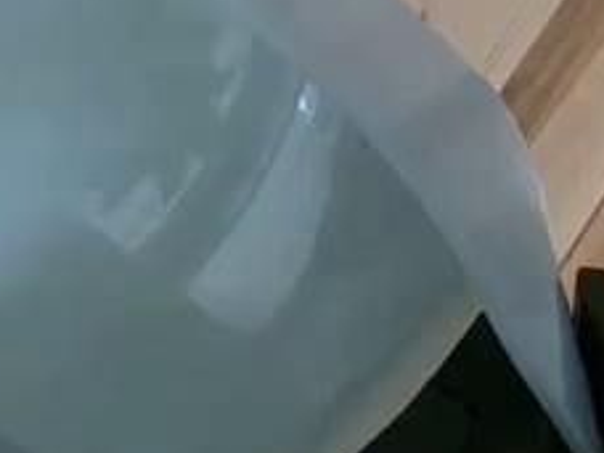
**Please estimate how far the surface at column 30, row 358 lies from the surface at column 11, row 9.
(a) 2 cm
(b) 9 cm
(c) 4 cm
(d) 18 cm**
b

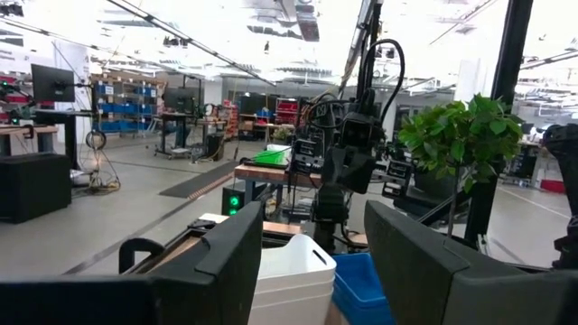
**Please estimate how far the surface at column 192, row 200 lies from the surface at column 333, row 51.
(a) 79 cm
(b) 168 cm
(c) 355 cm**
c

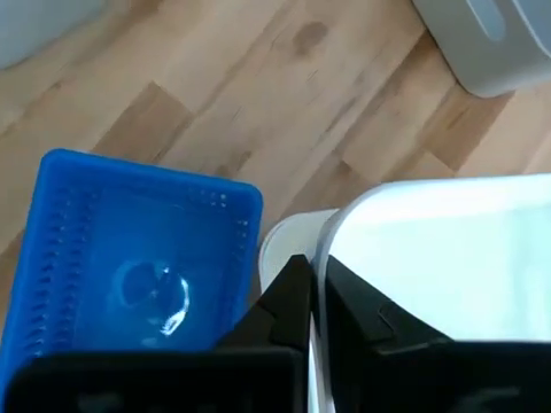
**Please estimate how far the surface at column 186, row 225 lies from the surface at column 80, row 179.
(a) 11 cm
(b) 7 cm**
b

